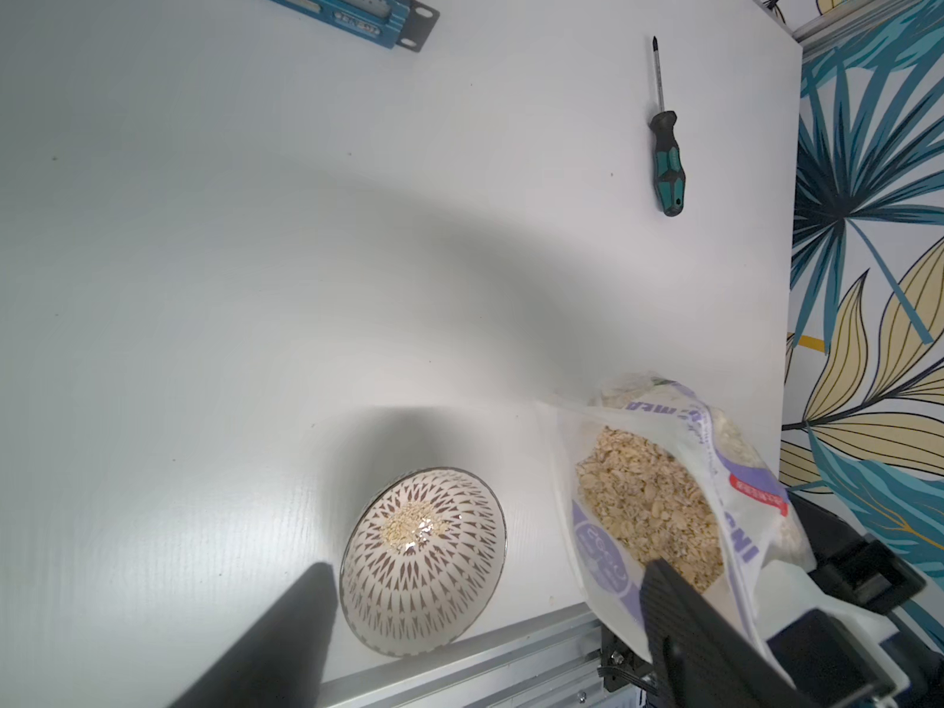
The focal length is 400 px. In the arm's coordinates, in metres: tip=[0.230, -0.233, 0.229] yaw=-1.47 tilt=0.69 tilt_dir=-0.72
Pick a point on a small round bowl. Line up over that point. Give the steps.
Small round bowl: at (423, 559)
Spot straight below the gripper: (328, 423)
Error right in the image ≈ 0.064 m
Error up in the image ≈ -0.100 m
Image right, in the arm's axes = (cos(yaw), sin(yaw)) = (cos(-1.47), sin(-1.47)) = (0.101, -0.995)
Image up, in the arm's axes = (-sin(yaw), cos(yaw)) = (0.995, 0.101)
Move = error right × image right + error up × image up = 0.064 × (0.101, -0.995) + (-0.100) × (0.995, 0.101) = (-0.093, -0.074) m
New position = tip + move = (0.230, -0.233) + (-0.093, -0.074) = (0.137, -0.307) m
Length of the move = √((-0.093)² + (-0.074)²) = 0.119 m
Already lined up (within 0.02 m)? 0.119 ≥ 0.02, so no
